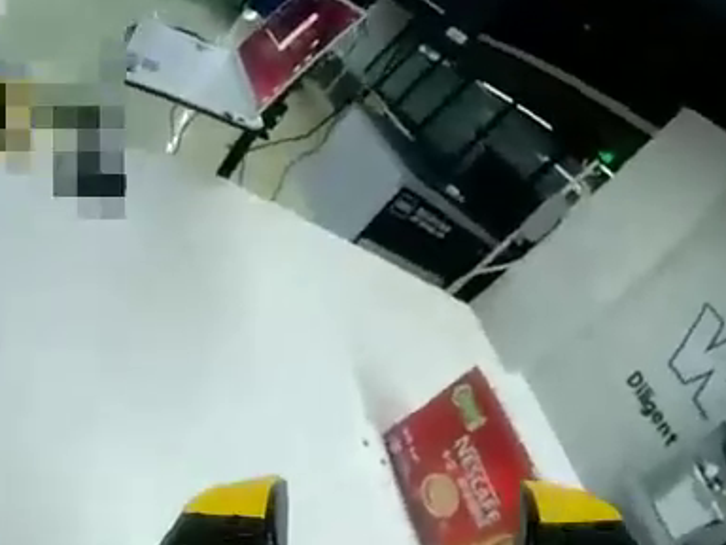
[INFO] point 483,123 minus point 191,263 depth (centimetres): 349
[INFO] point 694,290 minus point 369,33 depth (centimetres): -261
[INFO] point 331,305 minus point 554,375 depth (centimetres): -178
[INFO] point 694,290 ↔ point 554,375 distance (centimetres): 112
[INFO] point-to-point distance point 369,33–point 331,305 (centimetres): 494
